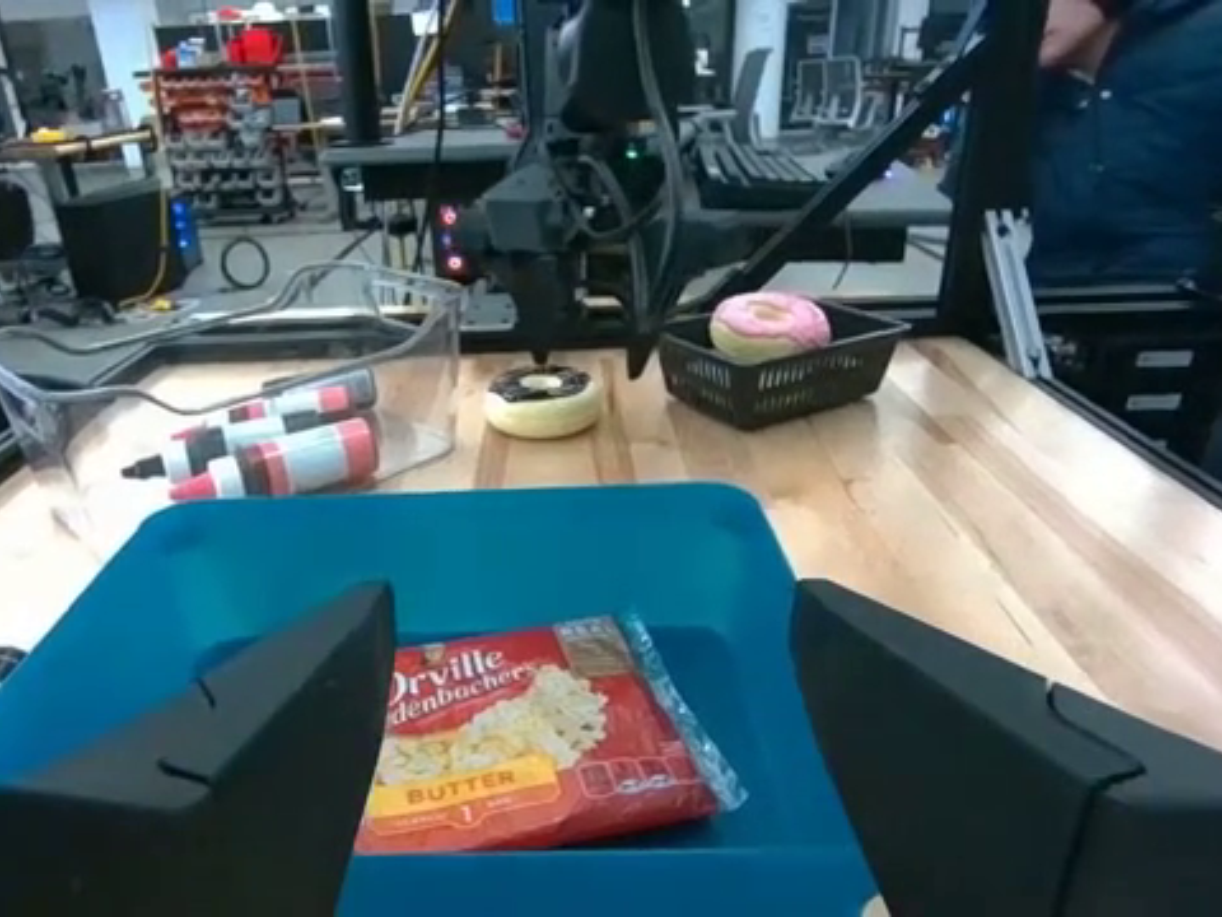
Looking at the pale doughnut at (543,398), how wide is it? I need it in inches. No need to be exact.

3

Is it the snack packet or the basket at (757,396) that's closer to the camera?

snack packet

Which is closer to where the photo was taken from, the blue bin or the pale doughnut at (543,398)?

blue bin

